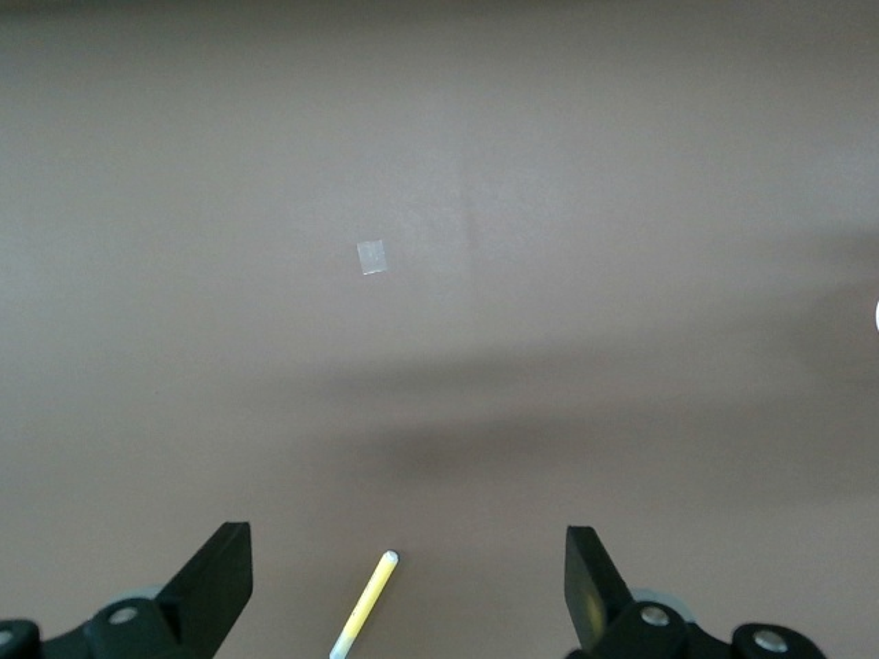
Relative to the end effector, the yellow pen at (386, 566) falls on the left.
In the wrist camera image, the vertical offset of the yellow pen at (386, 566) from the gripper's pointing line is 201 mm down.
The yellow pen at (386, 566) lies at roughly 533 mm from the camera.
